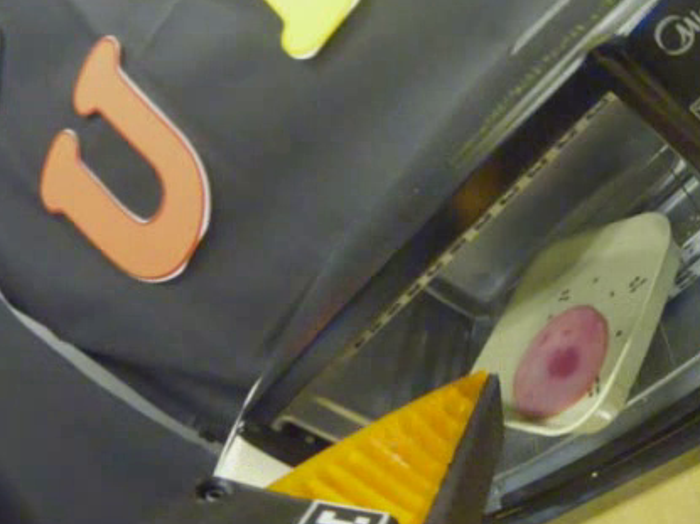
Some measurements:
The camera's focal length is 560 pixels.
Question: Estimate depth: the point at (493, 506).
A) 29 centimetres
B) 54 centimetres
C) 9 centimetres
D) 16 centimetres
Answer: A

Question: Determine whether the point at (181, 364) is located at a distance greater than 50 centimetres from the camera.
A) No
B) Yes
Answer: B

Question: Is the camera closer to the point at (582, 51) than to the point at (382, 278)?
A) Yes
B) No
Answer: A

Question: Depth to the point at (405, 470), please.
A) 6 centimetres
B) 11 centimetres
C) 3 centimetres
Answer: B

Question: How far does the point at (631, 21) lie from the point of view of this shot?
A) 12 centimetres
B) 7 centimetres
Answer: A

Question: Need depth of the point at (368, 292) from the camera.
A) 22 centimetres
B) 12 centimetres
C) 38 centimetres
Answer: A

